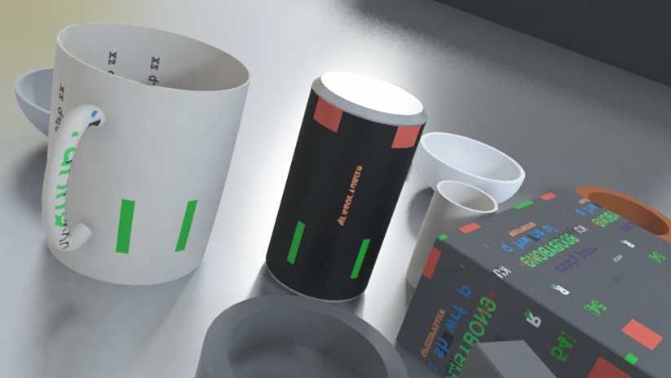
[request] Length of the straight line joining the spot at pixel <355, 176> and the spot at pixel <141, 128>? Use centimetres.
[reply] 11.0 cm.
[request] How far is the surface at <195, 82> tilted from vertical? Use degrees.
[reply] 0 deg.
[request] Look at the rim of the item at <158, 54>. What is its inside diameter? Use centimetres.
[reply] 9.5 cm.
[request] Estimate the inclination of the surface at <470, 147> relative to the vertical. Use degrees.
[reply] 5 deg.
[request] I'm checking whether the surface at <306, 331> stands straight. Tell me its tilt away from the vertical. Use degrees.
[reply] 0 deg.
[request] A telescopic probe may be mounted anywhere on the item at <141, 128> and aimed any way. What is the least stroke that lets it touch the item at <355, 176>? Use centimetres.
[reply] 3.2 cm.
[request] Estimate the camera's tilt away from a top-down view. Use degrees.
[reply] 65 deg.
